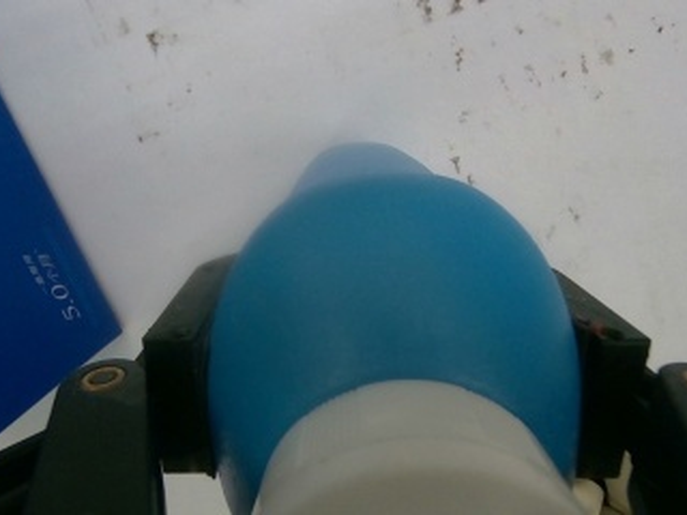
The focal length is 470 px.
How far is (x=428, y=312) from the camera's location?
2.56 inches

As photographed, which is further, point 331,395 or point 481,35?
point 481,35

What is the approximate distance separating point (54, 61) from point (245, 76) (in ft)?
0.278

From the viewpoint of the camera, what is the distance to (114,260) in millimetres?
221

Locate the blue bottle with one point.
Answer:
(398, 312)

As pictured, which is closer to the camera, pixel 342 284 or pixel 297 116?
pixel 342 284

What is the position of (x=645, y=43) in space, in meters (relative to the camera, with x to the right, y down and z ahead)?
(0.128, -0.091, 0.202)

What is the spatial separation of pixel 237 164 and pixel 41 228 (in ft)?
0.294

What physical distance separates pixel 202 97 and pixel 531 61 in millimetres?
144

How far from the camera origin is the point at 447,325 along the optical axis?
0.213ft

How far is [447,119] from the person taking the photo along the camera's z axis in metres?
0.208

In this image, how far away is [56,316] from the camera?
0.188 m

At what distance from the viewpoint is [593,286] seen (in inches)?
8.96

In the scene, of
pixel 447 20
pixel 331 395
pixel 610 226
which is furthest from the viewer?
pixel 610 226

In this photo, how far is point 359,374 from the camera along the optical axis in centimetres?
6.2

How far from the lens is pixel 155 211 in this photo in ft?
0.708

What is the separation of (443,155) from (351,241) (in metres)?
0.156

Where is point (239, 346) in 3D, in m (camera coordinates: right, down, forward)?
(-0.016, 0.014, 0.070)
